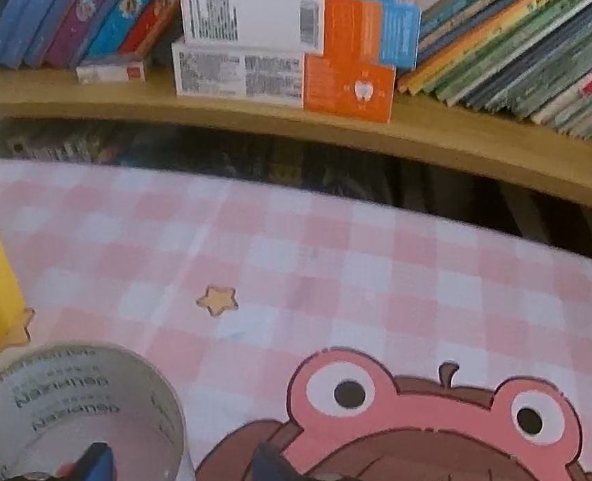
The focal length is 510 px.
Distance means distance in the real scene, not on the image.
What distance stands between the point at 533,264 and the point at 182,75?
0.252 m

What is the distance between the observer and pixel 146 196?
1.029ft

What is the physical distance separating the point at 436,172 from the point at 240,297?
327 millimetres

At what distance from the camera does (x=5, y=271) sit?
21.3 centimetres

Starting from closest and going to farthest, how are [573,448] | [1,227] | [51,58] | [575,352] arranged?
[573,448], [575,352], [1,227], [51,58]

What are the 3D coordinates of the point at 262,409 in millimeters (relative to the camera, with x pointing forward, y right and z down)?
(201, -13, 68)

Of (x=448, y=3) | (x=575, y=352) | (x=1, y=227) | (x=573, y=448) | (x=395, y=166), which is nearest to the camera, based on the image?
(x=573, y=448)

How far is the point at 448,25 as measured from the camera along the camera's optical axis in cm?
32.9

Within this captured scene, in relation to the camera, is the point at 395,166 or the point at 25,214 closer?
the point at 25,214

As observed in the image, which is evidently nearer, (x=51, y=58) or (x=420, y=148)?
(x=420, y=148)

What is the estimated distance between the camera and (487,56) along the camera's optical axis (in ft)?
1.079

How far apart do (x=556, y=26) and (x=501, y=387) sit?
0.813 feet

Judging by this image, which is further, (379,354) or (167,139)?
(167,139)

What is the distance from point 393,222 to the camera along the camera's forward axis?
0.307 metres

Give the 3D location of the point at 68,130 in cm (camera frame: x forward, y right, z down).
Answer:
(42.6, -19.9, -10.6)

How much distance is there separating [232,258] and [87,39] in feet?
0.805

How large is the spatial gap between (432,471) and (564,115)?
0.287 m

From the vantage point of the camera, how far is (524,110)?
1.130 ft

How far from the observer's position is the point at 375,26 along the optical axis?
28.7cm

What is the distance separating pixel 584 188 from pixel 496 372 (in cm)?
15.5

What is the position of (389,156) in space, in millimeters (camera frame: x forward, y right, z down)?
(507, 95, -85)

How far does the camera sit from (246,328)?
235mm

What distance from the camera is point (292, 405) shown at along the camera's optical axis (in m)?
0.204
